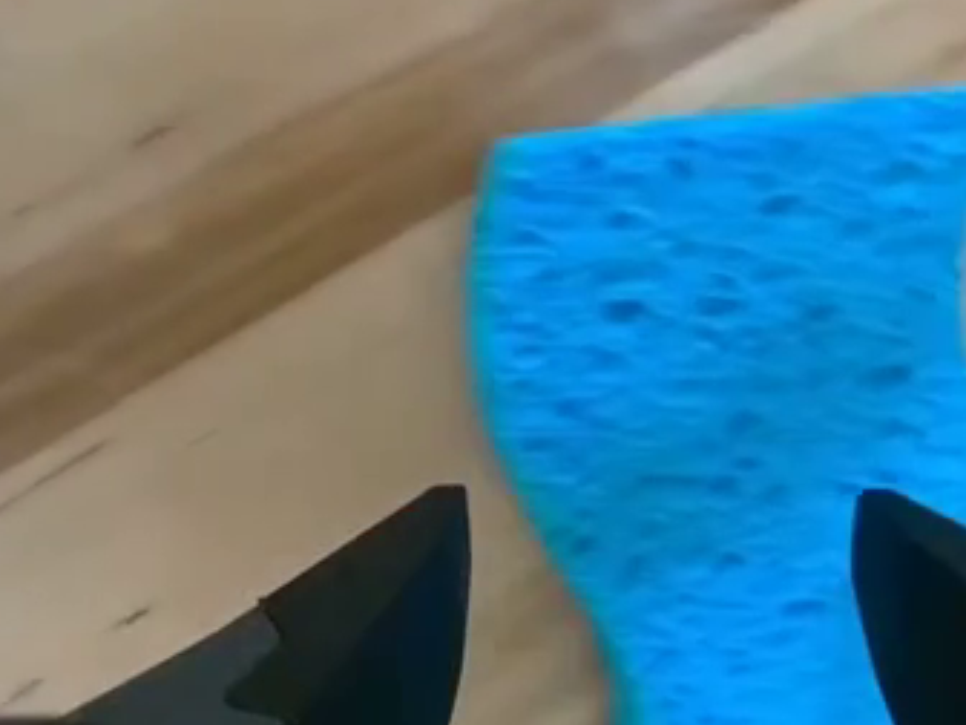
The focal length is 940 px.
Centering the claw on the blue sponge located at <723, 352> means moving it 1 cm right and 2 cm up.
